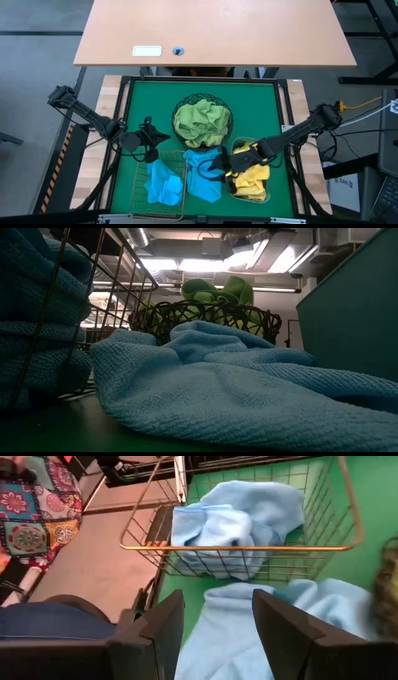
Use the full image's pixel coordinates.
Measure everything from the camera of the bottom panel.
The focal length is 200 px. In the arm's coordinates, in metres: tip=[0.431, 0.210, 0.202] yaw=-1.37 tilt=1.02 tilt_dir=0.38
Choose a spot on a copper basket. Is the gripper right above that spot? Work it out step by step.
Copper basket: pixel (249, 548)
Going straight down, the gripper lands at: (246, 663)
Offset right in the image: about 0.025 m
Offset up in the image: about 0.111 m
Image right, in the arm's axes = (cos(yaw), sin(yaw)) = (cos(-1.37), sin(-1.37)) = (0.199, -0.980)
Image up, in the arm's axes = (-sin(yaw), cos(yaw)) = (0.980, 0.199)
Move = offset right * image right + offset up * image up = 0.025 * (0.199, -0.980) + 0.111 * (0.980, 0.199) = (0.114, -0.002) m
Goal = tip + move = (0.431, 0.210) + (0.114, -0.002) = (0.545, 0.208) m
Length of the move = sqrt(0.114^2 + (-0.002)^2) = 0.114 m
Lined up (within 0.02 m)? 0.114 >= 0.02, so no
